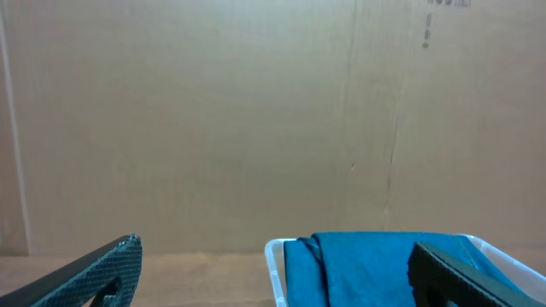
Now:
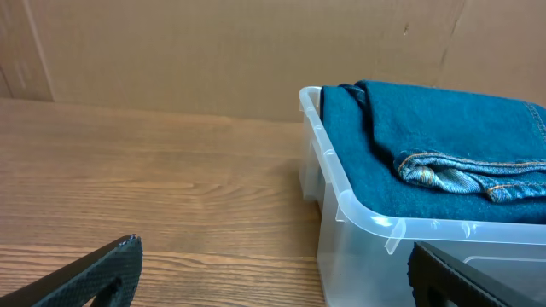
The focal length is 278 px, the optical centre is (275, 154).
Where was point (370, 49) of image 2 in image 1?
[326, 183]
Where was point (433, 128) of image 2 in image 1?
[380, 281]
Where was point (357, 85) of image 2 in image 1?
[313, 238]
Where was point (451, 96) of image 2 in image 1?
[394, 240]
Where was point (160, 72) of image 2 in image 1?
[139, 219]
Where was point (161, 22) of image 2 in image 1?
[142, 177]
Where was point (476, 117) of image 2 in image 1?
hidden
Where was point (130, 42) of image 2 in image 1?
[113, 195]
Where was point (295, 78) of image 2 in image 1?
[264, 213]
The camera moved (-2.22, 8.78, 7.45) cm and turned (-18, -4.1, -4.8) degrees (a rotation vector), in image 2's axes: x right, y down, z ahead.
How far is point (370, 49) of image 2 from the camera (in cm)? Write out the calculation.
Same point in image 1: (326, 183)
Lens distortion: small
With the camera's turn undone = (326, 183) rotated by (18, 4.1, 4.8) degrees = (349, 100)
Shift in y = 100 - 49 = 51 px
Pixels from centre = 100 - 154 = -54 px
Depth = (focal length * move down - pixels from centre * move ahead) / shift = (278 * 8.78 - (-54) * 7.45) / 51 = (2440.84 - (-402.3)) / 51 = 2843.14 / 51 = 55.7 cm
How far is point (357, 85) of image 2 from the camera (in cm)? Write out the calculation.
Same point in image 1: (313, 238)
Lens distortion: small
With the camera's turn undone = (313, 238) rotated by (18, 4.1, 4.8) degrees = (328, 152)
Shift in y = 152 - 85 = 67 px
Pixels from centre = 152 - 154 = -2 px
Depth = (focal length * move down - pixels from centre * move ahead) / shift = (278 * 8.78 - (-2) * 7.45) / 67 = (2440.84 - (-14.9)) / 67 = 2455.74 / 67 = 36.7 cm
